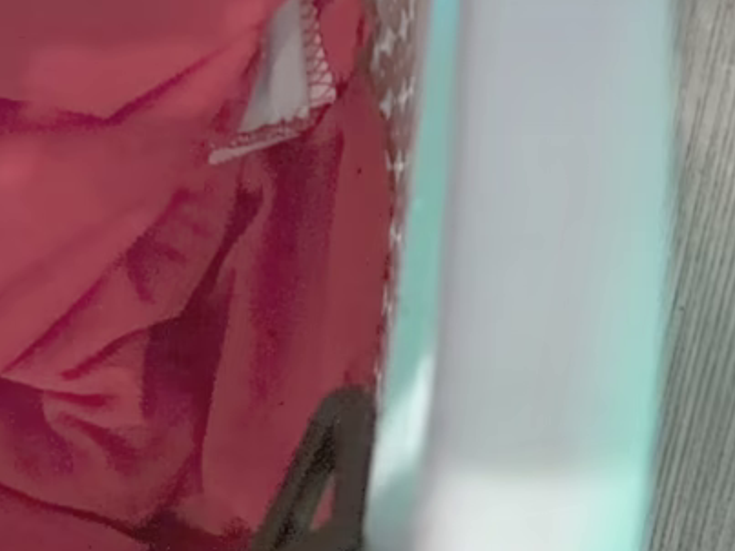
**What depth does the camera see the point at 688,287 at (cm)? No need to be exact.**
20 cm

**At what distance from the camera does the point at 307,311 appear (cm)? No need to be exact.**
18 cm

**Tell me if the point at 272,143 is nearer to the camera than 13 cm. Answer yes or no.**
no

**I'd like to know the distance between the point at 272,143 and the point at 254,70. In cm, please. No need to be exact.**
3 cm

**How far away from the viewer does the point at 290,84 sit (cm)? No need to be exact.**
16 cm

**Does the point at 254,70 or the point at 44,458 sit farther from the camera?**
the point at 44,458

**How far is the point at 728,314 from where the picture was taken (cm)? No need to be exact.**
20 cm

